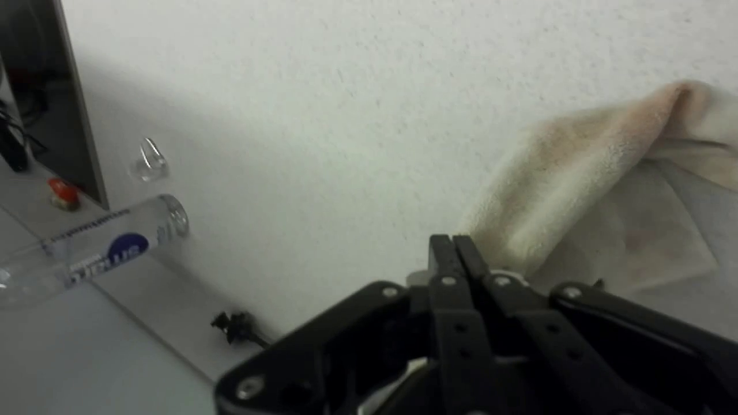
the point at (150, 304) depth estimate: 73 cm
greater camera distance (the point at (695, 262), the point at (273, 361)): The point at (695, 262)
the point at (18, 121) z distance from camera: 94 cm
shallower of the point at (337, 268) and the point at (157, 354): The point at (337, 268)
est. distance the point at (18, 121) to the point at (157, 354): 68 cm
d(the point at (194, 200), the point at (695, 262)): 62 cm
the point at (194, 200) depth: 66 cm
